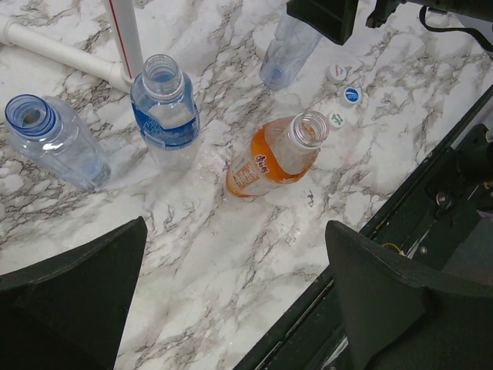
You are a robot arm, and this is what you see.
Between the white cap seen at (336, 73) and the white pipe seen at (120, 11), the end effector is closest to the white pipe.
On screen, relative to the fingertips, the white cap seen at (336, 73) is higher.
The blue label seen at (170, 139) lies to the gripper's left.
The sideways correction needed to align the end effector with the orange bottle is 3.5 cm to the right.
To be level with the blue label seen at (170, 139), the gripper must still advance 13.5 cm.
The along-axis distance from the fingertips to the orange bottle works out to 10.4 cm.
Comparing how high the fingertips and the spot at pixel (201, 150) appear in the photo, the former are lower.
